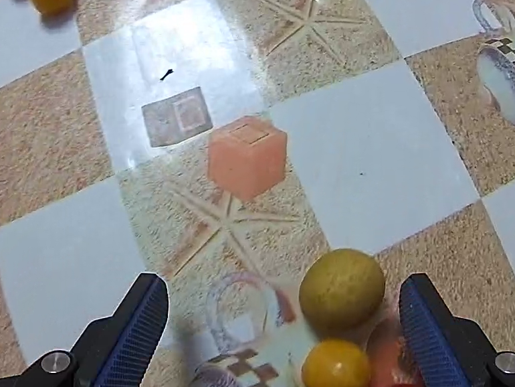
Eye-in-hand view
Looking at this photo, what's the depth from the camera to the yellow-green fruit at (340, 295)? 4.6 inches
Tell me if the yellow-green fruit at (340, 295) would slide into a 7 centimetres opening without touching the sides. yes
